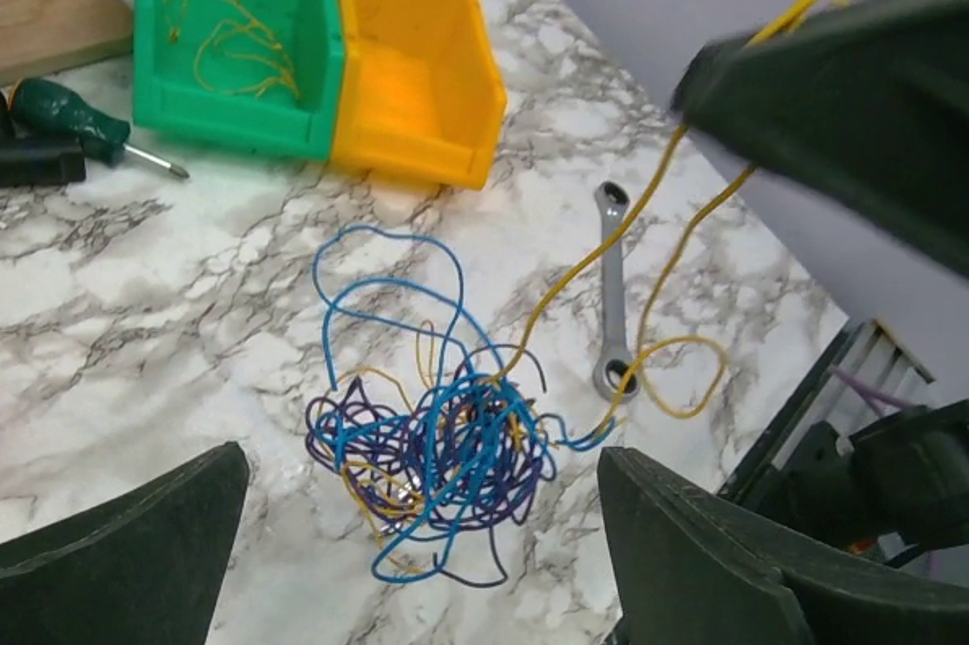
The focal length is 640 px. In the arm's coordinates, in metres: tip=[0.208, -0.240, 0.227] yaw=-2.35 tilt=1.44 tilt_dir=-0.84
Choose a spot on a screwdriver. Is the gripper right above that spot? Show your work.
Screwdriver: at (43, 104)
Where the gripper would land: (270, 625)
Error right in the picture ≈ -0.174 m
Error up in the picture ≈ 0.258 m
Picture right, in the arm's axes = (cos(yaw), sin(yaw)) = (cos(-2.35), sin(-2.35)) = (-0.703, -0.711)
Picture up, in the arm's axes = (-sin(yaw), cos(yaw)) = (0.711, -0.703)
Move = error right × picture right + error up × picture up = -0.174 × (-0.703, -0.711) + 0.258 × (0.711, -0.703) = (0.306, -0.058) m
Goal = tip + move = (0.208, -0.240) + (0.306, -0.058) = (0.514, -0.298) m
Distance to move = √(0.306² + (-0.058)²) = 0.311 m
Lined up (within 0.02 m)? 0.311 ≥ 0.02, so no
